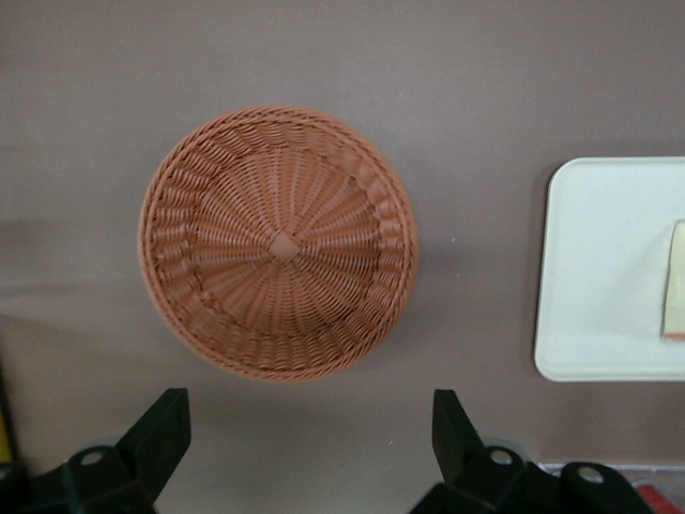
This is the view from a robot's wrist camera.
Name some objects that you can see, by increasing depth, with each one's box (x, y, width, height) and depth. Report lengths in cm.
1. white plastic tray: [535, 157, 150, 224]; 47.5 cm
2. brown wicker basket: [139, 106, 278, 275]; 47.7 cm

